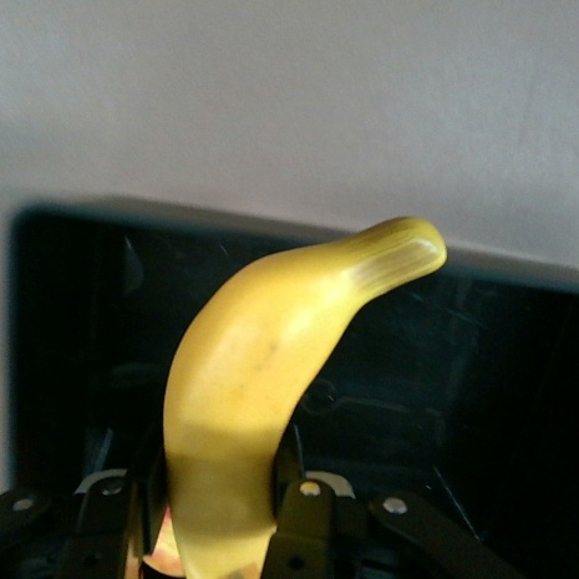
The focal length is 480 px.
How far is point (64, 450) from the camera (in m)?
0.29
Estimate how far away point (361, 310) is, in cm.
30.3
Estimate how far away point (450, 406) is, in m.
0.33
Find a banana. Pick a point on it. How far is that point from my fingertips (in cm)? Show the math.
Where the fingertips would meet: pixel (222, 467), depth ≈ 16.4 cm
Banana: pixel (262, 339), depth ≈ 12.2 cm
Forward = object depth − fingertip depth = 12.2 − 16.4 = -4.2 cm
Right of the fingertips ≈ 1.3 cm
Down from the fingertips ≈ -4.9 cm
Straight-line distance = √(forward² + right² + down²) = √((-4.2)² + 1.3² + (-4.9)²) = 6.6 cm
